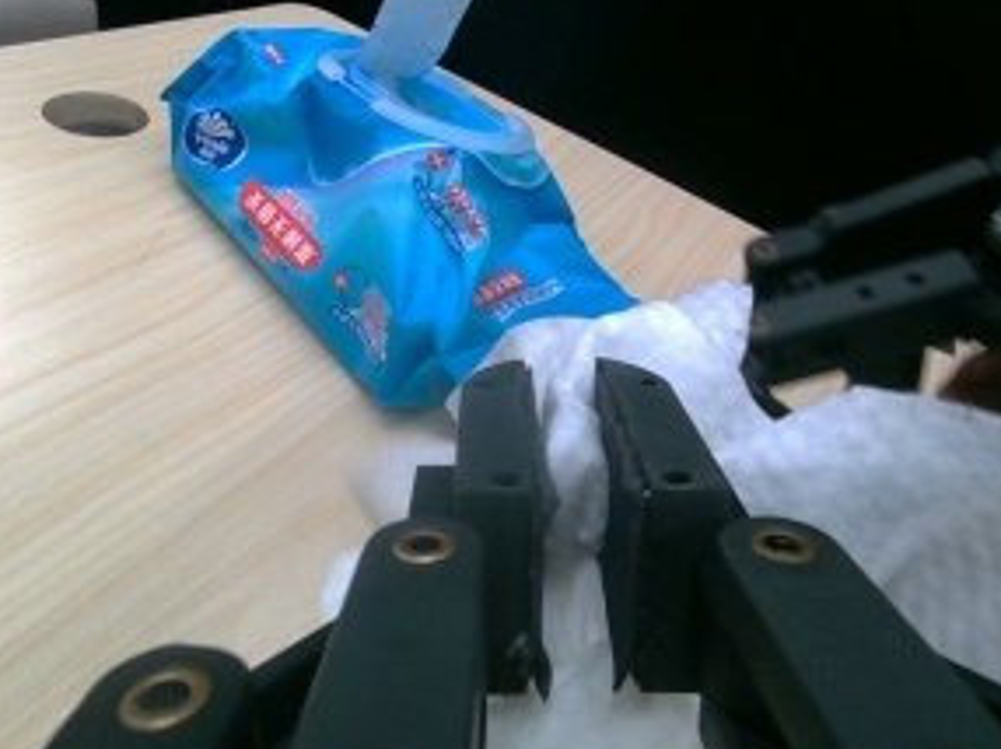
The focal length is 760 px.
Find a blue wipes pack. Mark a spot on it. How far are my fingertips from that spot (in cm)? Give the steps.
Where the fingertips would meet: at (552, 429), depth ≈ 11.4 cm
Blue wipes pack: at (379, 190), depth ≈ 27.4 cm
Forward = object depth - fingertip depth = 27.4 - 11.4 = 16.0 cm
Right of the fingertips ≈ -4.8 cm
Down from the fingertips ≈ -7.5 cm
Straight-line distance = √(forward² + right² + down²) = √(16.0² + (-4.8)² + (-7.5)²) = 18.3 cm
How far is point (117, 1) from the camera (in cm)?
119.3
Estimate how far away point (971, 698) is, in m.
0.052
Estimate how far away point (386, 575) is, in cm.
6.5
